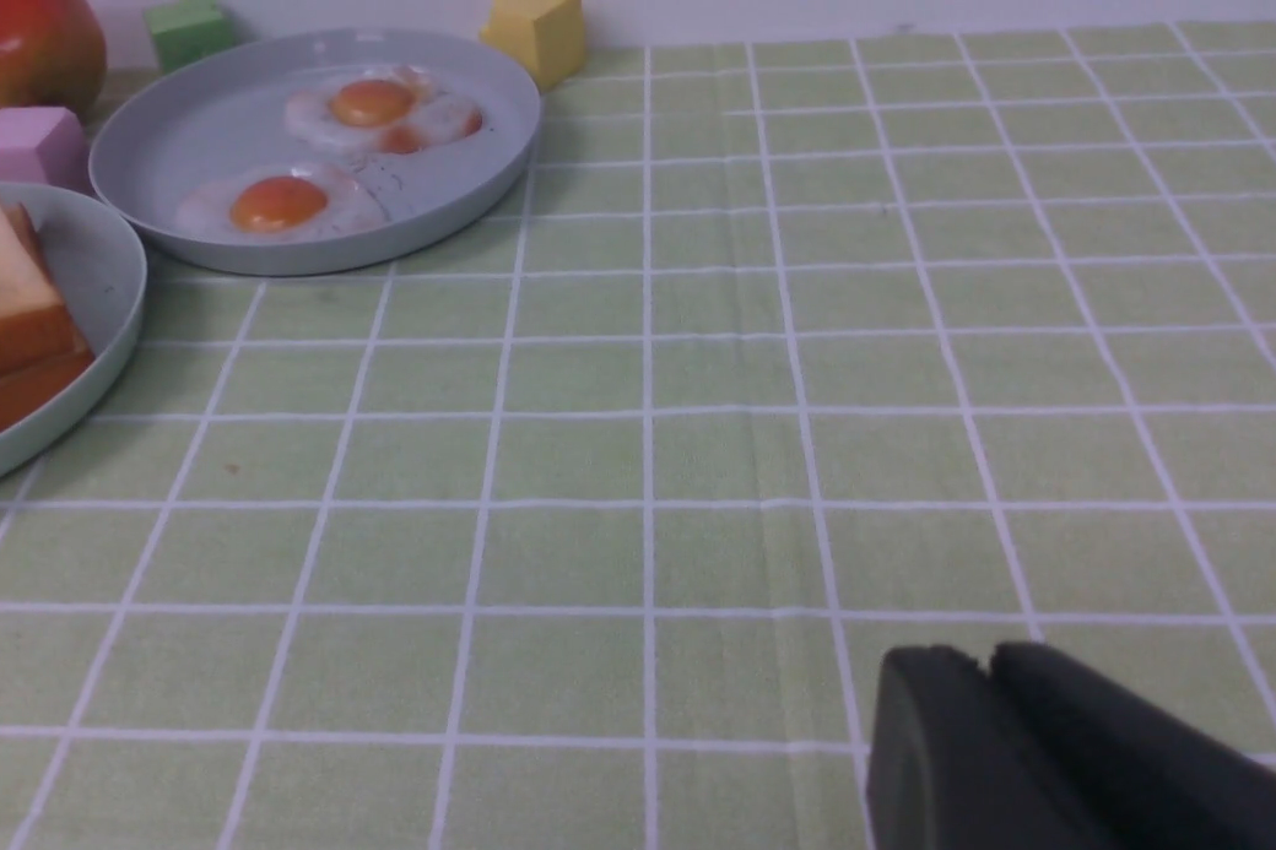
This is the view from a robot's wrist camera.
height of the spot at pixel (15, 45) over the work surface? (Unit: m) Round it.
approx. 0.05 meters
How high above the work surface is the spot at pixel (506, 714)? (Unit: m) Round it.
approx. 0.00 meters
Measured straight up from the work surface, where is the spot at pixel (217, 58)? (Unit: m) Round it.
approx. 0.02 meters
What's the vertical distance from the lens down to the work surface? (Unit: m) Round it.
approx. 0.23 meters
